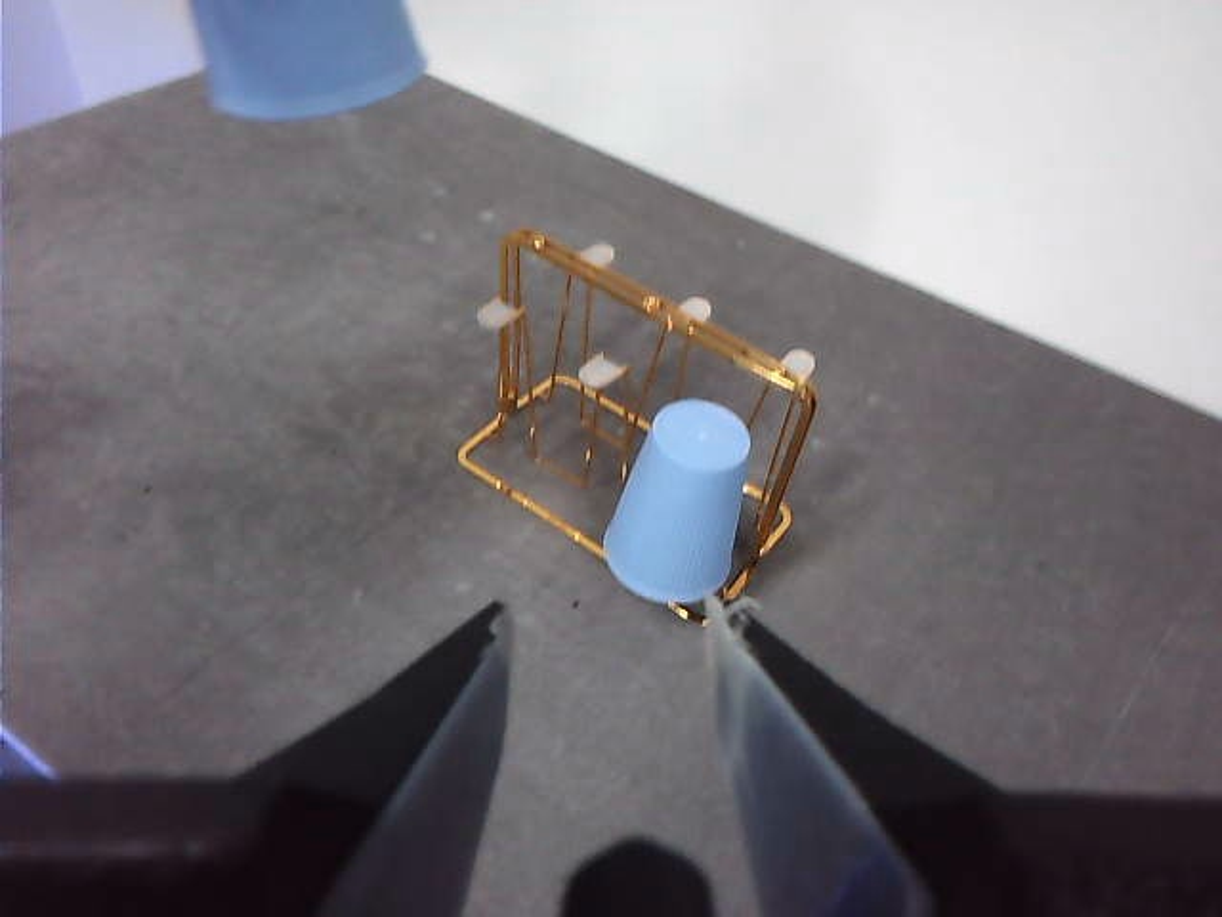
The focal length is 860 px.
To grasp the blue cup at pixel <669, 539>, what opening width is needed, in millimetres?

68 mm

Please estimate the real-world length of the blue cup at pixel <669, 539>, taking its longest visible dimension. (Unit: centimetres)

12.5 cm

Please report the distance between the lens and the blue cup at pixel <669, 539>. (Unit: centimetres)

48.9 cm

